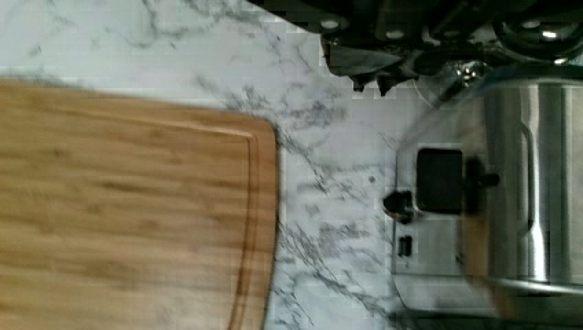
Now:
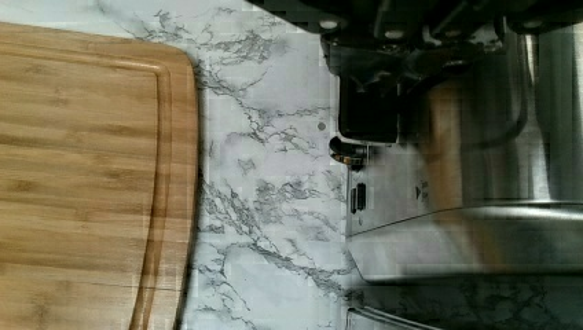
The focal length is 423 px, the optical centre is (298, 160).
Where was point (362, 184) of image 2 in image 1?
[409, 237]
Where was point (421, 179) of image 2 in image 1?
[460, 251]
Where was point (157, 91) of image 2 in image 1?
[248, 153]
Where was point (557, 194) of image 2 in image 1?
[549, 275]
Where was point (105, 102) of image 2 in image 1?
[209, 160]
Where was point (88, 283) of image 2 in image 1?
[198, 301]
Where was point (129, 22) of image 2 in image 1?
[223, 95]
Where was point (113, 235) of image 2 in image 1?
[216, 264]
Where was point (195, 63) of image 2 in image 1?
[275, 128]
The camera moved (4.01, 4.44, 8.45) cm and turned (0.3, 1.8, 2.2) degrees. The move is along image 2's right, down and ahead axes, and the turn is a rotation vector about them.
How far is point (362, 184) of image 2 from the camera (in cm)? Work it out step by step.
Same point in image 1: (409, 237)
Lens distortion: small
Without the rotation = (409, 237) rotated by (-0.3, -1.8, -2.2) degrees = (398, 235)
Disparity in y = 235 - 184 = 51 px
Pixels from centre = 235 - 160 = 75 px
Depth = (focal length * move down - pixels from centre * move ahead) / disparity = (423 * 4.44 - 75 * 8.45) / 51 = (1878.12 - 633.75) / 51 = 1244.37 / 51 = 24.4 cm
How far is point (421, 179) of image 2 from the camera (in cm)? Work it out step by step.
Same point in image 1: (460, 251)
Lens distortion: small
Without the rotation = (460, 251) rotated by (-0.3, -1.8, -2.2) degrees = (448, 246)
Disparity in y = 246 - 179 = 67 px
Pixels from centre = 246 - 160 = 86 px
Depth = (focal length * move down - pixels from centre * move ahead) / disparity = (423 * 4.44 - 86 * 8.45) / 67 = (1878.12 - 726.7) / 67 = 1151.42 / 67 = 17.2 cm
